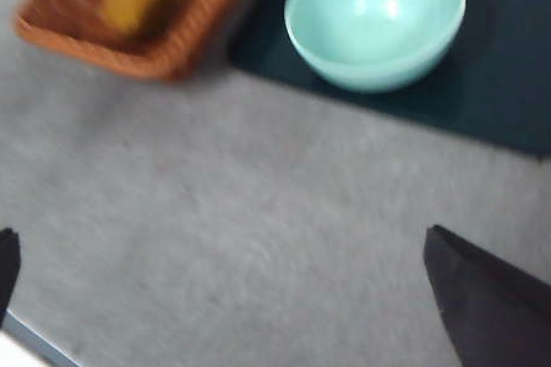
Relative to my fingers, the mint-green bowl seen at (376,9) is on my right.
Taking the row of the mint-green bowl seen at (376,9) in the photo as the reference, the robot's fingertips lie below it.
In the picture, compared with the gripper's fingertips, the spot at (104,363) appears lower.
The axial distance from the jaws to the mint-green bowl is 32.4 cm.
